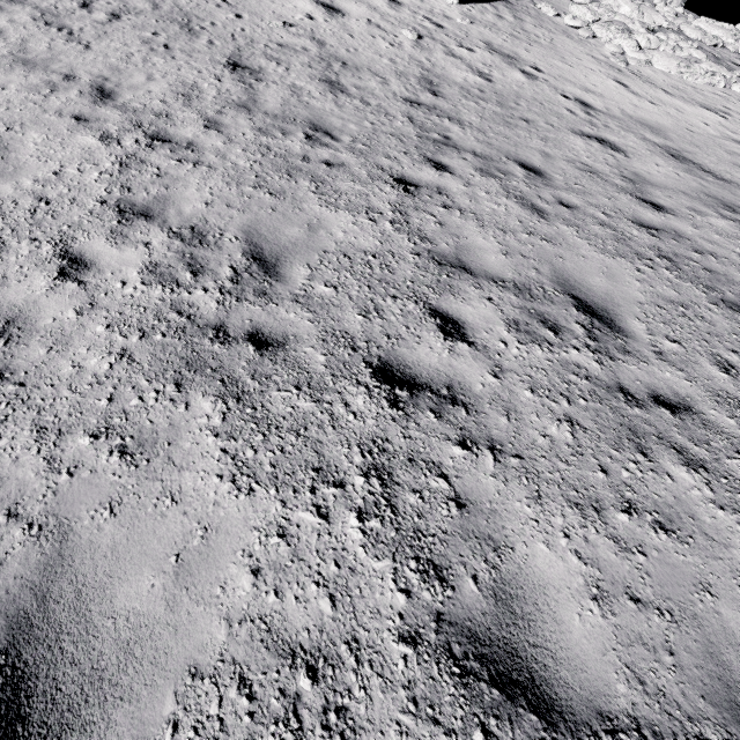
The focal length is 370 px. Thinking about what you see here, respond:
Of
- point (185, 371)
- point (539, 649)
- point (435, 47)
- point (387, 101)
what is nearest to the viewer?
point (539, 649)

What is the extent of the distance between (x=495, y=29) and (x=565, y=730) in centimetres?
1866

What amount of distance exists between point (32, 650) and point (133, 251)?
3.77 meters

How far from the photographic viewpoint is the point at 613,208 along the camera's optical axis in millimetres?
6578

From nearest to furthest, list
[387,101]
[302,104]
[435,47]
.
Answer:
[302,104] → [387,101] → [435,47]

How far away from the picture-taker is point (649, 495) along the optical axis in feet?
9.91

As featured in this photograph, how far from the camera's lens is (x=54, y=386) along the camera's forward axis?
303cm

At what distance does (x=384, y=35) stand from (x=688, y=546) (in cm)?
1466

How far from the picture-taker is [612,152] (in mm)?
8500

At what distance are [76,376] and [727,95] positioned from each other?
801 inches

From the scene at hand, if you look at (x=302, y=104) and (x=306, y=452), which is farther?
(x=302, y=104)

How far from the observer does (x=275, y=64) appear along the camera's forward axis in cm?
893

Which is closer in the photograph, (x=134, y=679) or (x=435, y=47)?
(x=134, y=679)

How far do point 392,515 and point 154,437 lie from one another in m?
1.90

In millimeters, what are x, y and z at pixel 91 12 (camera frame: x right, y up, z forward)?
(-6876, 8848, 9148)

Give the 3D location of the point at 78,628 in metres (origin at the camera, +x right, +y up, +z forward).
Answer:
(-1.62, -1.43, 2.05)

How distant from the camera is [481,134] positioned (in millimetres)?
8102

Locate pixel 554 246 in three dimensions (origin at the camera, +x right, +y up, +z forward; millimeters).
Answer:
(2710, 1810, 5438)

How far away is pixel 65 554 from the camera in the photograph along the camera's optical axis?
227 cm

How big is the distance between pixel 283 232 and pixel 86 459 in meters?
3.39

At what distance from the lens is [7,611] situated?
207 centimetres

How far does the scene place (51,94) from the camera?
650 centimetres

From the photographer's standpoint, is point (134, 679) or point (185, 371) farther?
point (185, 371)
